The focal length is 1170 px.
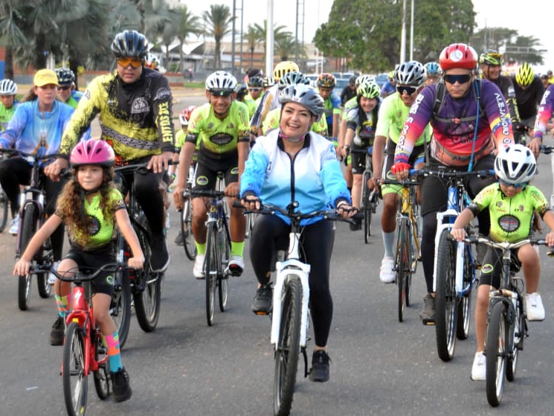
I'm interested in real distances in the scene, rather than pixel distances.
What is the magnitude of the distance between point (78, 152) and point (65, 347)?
4.31ft

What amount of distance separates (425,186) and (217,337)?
1.87 m

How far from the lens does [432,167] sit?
8.49 meters

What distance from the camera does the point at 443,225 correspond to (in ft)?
26.1

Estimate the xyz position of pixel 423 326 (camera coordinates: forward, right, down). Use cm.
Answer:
(904, 113, 92)

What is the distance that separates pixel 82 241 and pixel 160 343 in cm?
178

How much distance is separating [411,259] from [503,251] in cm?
242

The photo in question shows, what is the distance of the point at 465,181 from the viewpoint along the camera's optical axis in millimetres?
8401

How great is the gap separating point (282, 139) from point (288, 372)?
5.08 feet

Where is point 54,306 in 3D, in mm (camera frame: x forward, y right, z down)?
(9720, -1836, 811)

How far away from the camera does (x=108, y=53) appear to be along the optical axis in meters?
49.7

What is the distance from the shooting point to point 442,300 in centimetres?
747

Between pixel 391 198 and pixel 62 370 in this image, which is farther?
pixel 391 198

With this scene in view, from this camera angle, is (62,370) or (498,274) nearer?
(62,370)

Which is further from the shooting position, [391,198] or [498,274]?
[391,198]

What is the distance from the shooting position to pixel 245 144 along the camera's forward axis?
9.66 m

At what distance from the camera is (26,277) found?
9.53 metres

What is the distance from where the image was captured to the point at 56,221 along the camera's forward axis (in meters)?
6.66

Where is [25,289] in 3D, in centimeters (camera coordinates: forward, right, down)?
(944, -201, 65)

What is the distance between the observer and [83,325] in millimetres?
6204

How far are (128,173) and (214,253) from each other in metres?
0.98

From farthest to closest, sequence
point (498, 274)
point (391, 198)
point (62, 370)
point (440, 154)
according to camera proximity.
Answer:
point (391, 198), point (440, 154), point (498, 274), point (62, 370)

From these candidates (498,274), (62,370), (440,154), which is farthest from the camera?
(440,154)
